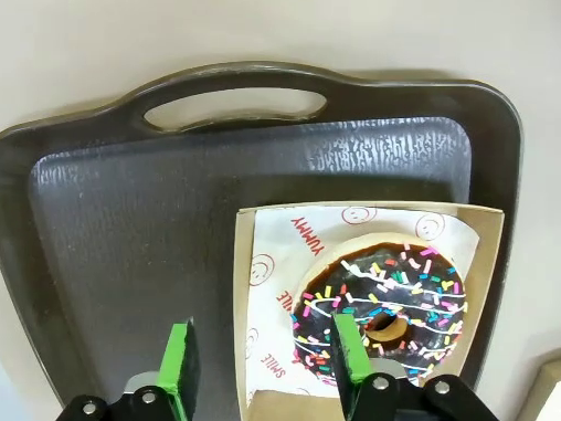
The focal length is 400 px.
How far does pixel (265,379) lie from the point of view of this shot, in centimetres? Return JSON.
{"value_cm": 23.4}
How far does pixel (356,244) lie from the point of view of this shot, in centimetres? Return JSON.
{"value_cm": 19.0}
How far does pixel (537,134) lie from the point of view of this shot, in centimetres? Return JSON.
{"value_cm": 20.4}
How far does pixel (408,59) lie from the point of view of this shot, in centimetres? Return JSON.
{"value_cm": 18.9}
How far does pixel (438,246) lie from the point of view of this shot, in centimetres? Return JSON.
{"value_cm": 19.1}
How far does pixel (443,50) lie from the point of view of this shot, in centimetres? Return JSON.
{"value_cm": 18.7}
